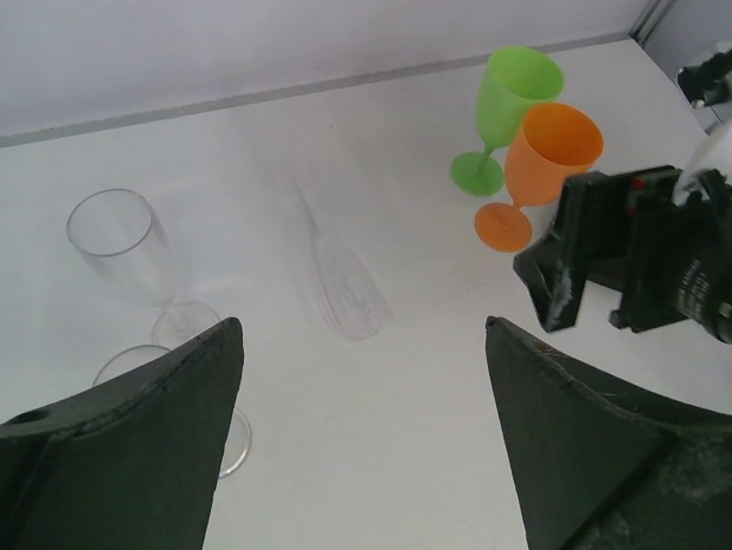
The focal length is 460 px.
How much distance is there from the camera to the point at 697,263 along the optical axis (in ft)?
0.744

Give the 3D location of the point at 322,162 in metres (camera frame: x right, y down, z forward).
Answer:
(-0.058, -0.149, 0.607)

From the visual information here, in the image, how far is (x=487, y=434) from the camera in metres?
0.462

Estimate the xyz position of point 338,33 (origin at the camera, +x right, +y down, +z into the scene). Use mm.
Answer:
(-38, -337, 636)

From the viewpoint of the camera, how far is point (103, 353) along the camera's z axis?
1.526 ft

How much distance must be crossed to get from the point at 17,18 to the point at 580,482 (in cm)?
64.6

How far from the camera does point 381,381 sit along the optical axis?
1.568 feet

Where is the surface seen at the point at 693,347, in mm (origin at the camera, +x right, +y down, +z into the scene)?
(384, 85, 529)

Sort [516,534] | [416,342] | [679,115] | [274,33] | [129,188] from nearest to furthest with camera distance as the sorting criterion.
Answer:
[516,534] → [416,342] → [129,188] → [274,33] → [679,115]

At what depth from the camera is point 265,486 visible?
422mm

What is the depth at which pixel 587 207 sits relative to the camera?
0.783 ft

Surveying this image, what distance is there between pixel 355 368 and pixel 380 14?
0.485 metres

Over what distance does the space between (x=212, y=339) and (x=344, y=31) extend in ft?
2.047

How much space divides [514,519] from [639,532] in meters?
0.418

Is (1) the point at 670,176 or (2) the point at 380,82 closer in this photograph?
(1) the point at 670,176

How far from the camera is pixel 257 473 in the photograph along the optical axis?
0.427 m

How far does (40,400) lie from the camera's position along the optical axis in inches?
17.29

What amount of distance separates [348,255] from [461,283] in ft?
0.451

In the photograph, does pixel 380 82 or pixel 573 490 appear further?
pixel 380 82

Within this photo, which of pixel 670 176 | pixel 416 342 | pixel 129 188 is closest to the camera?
pixel 670 176

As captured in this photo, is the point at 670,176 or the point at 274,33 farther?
the point at 274,33

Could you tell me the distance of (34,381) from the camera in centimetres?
44.7

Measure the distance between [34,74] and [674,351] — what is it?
81.5 cm
